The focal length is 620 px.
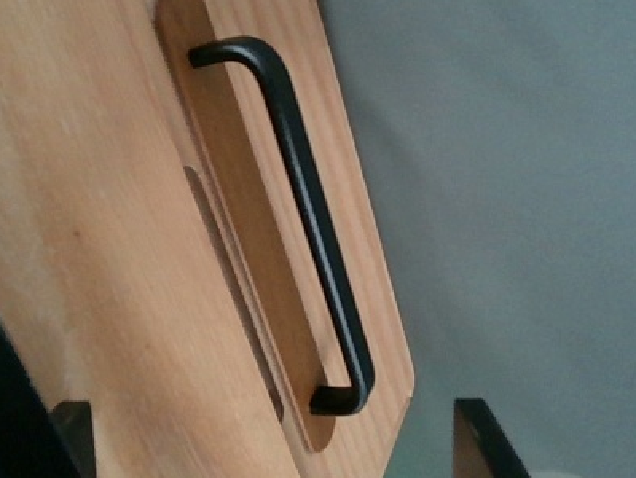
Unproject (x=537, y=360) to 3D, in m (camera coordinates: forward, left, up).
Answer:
(0.383, -0.135, -0.074)

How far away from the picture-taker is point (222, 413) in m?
0.209

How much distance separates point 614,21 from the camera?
0.907 feet

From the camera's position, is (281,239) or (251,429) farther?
(281,239)

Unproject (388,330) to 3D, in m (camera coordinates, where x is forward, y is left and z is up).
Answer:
(0.387, -0.043, -0.056)

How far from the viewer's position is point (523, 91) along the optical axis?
0.308m

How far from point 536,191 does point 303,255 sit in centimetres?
13.7

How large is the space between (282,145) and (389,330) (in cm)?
20.5

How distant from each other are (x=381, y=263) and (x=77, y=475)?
29.5 centimetres

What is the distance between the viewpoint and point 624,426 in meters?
0.381

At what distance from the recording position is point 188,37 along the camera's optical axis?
0.213 meters

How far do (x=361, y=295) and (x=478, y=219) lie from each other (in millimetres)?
80

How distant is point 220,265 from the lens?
0.218 metres

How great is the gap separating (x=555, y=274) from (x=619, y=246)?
3.8 centimetres

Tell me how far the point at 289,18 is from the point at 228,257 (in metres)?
0.134

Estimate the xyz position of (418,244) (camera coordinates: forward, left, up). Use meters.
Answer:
(0.377, -0.061, -0.003)

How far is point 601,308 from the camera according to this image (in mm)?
350

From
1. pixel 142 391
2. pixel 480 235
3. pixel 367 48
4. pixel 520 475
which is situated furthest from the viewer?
pixel 480 235

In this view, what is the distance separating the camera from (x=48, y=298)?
0.147 m

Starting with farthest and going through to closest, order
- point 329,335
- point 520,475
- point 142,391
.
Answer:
1. point 329,335
2. point 142,391
3. point 520,475

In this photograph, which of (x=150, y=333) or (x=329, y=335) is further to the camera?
(x=329, y=335)

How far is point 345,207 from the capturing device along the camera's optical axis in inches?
13.44

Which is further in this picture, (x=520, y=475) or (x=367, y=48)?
(x=367, y=48)
